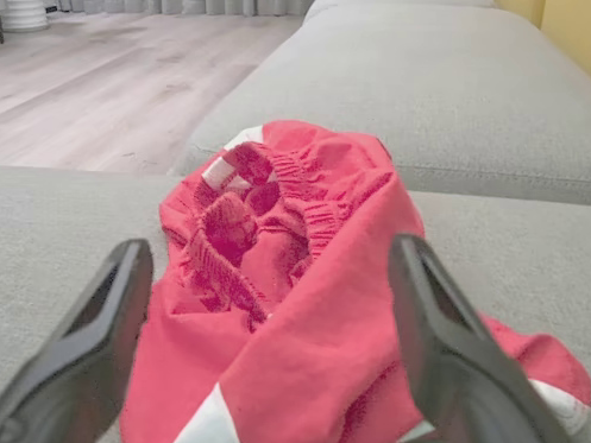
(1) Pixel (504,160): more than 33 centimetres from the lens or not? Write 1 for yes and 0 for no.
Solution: 1
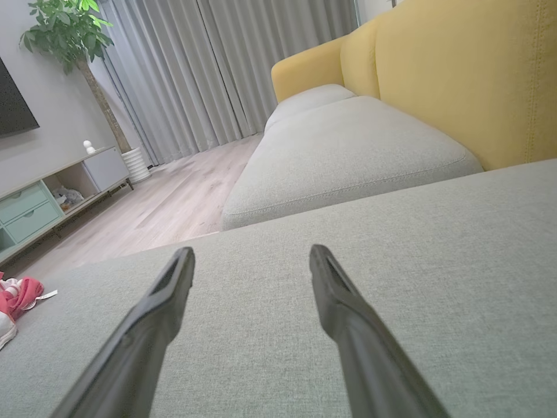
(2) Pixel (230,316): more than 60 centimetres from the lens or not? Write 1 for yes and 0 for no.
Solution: 0
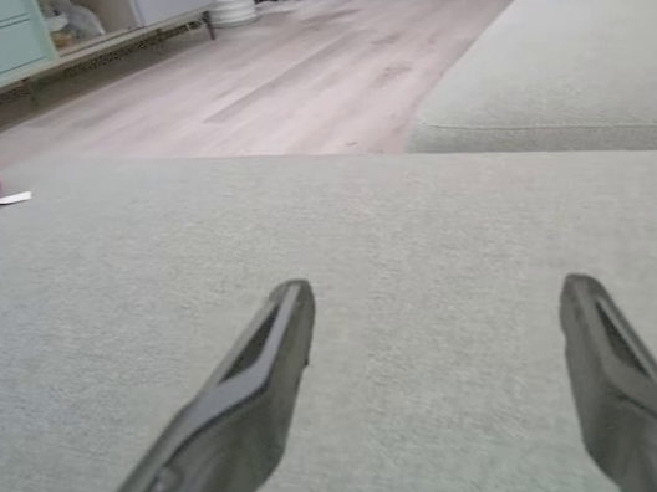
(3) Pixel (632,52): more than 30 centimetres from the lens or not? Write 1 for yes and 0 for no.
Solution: 1
